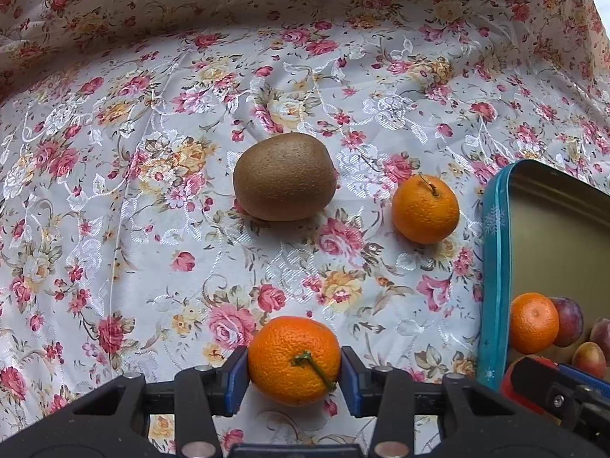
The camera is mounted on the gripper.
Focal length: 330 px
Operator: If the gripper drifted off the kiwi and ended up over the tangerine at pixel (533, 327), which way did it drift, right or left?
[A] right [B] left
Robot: A
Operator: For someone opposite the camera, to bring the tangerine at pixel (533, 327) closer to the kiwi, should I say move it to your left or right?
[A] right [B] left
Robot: A
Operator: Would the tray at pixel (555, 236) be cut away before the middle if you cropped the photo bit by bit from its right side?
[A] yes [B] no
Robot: A
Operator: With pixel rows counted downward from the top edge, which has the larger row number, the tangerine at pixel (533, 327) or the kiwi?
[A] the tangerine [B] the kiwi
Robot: A
